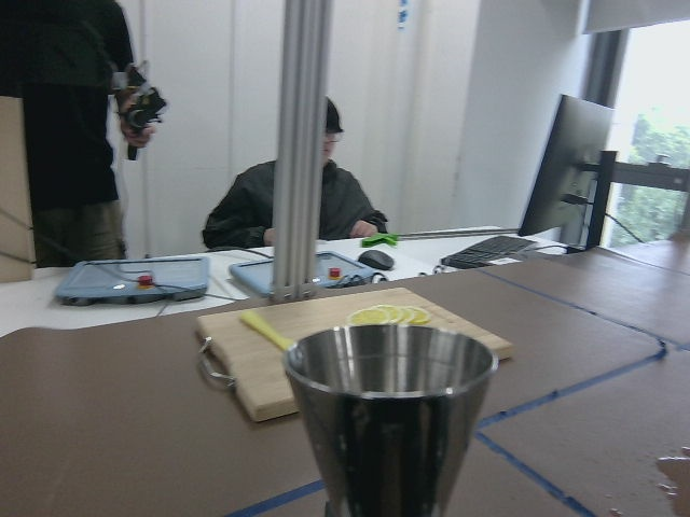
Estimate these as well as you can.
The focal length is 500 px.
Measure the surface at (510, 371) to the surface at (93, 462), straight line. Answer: 44.2 cm
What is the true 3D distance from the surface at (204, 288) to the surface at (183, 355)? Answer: 47.1 cm
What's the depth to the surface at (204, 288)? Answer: 104.2 cm
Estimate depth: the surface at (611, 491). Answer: 39.7 cm
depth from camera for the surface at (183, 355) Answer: 58.6 cm
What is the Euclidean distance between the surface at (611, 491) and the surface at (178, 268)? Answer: 98.4 cm
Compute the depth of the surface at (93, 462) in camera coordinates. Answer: 39.5 cm
